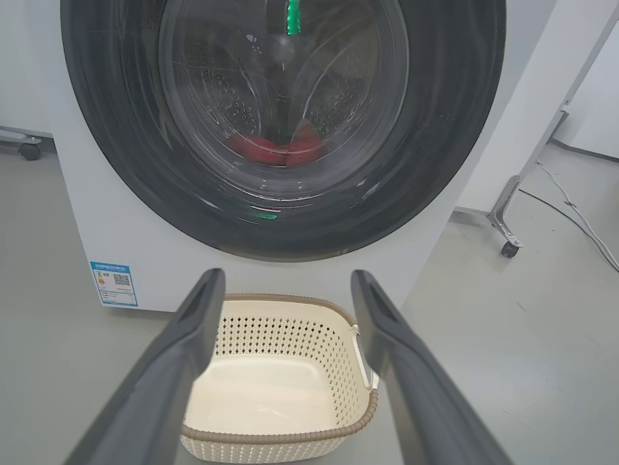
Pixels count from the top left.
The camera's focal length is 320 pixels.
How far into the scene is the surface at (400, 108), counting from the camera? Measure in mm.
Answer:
380 mm.
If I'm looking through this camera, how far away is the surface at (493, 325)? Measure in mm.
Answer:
782 mm.
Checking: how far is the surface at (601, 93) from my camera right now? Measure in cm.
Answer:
255.2 cm.
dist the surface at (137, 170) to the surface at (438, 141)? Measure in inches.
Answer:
14.3 in.
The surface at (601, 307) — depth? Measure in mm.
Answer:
942 mm.
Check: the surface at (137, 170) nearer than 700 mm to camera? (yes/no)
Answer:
Yes.
